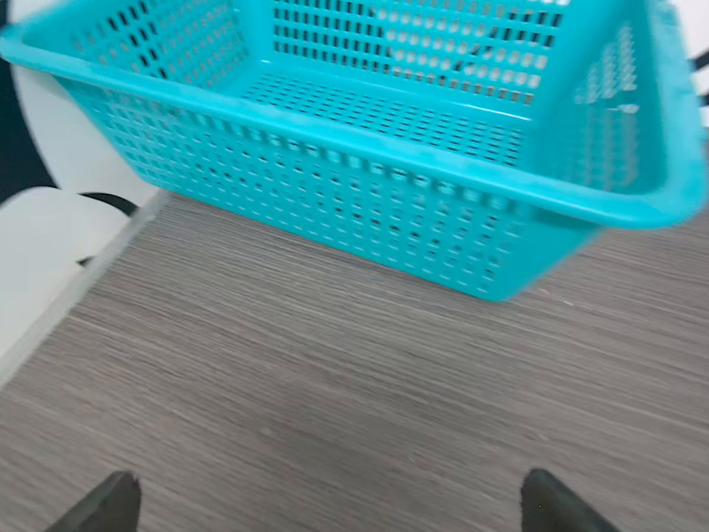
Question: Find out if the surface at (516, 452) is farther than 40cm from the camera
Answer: no

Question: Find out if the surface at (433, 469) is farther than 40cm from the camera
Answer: no

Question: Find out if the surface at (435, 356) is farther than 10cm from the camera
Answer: yes

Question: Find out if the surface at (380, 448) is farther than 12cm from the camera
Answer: yes

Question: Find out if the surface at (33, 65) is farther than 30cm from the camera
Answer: no

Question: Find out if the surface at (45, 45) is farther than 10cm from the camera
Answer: yes

